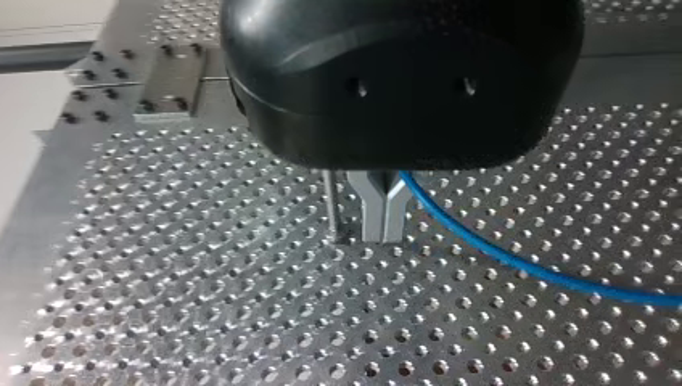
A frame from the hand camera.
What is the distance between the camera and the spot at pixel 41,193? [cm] 38.7 cm
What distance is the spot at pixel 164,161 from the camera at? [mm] 404 mm
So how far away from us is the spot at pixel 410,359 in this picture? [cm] 29.2 cm
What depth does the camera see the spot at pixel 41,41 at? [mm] 1727 mm
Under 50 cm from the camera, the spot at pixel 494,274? yes
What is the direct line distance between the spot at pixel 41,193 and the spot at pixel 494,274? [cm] 34.9 cm
